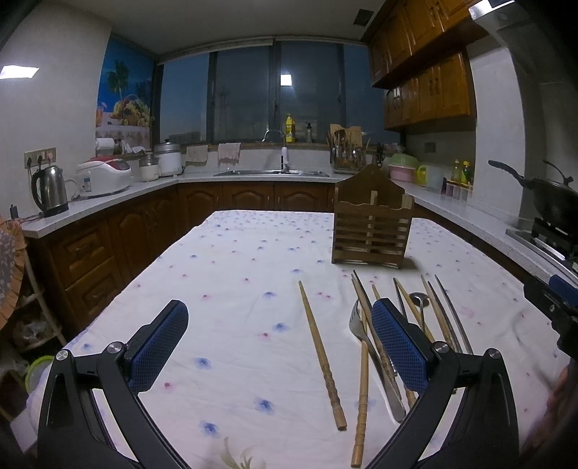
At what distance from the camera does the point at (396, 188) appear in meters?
0.392 meters
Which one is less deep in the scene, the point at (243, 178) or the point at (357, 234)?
the point at (357, 234)
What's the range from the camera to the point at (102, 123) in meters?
1.226 meters
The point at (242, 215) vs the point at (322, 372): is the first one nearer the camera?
no
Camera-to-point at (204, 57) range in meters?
1.723 meters
